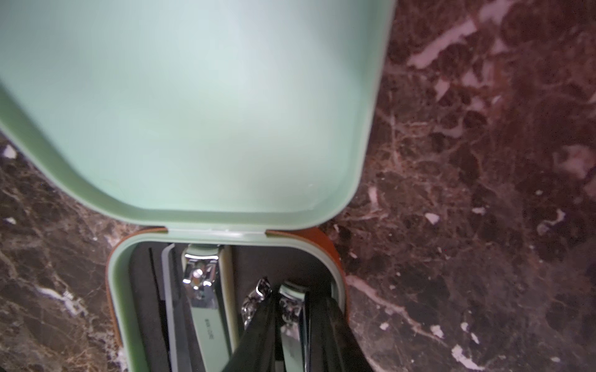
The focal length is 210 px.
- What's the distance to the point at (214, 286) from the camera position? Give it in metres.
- 0.09 m
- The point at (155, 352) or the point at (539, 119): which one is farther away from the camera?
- the point at (155, 352)
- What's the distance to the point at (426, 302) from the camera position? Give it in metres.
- 0.11 m
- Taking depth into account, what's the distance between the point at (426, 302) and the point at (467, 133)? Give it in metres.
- 0.08 m
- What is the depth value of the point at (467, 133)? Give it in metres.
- 0.09 m
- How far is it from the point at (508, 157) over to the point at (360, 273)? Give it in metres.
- 0.08 m
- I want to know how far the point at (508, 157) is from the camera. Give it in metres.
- 0.09 m
